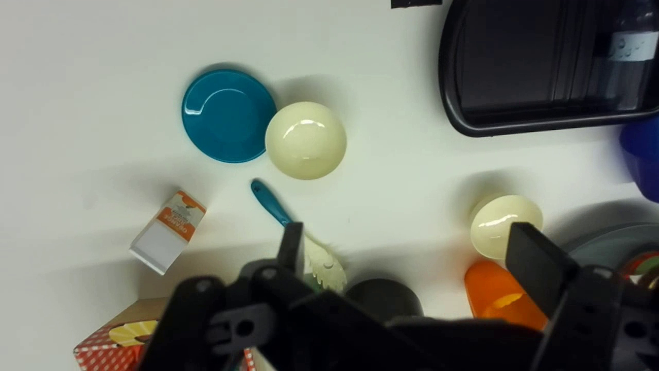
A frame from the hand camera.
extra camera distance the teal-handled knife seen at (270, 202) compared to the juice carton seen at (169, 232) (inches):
2.6
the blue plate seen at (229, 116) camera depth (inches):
15.6
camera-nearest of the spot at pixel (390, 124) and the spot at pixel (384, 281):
spot at pixel (390, 124)
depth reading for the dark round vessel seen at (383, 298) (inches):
17.4
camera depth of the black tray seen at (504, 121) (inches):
15.4
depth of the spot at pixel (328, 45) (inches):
14.8
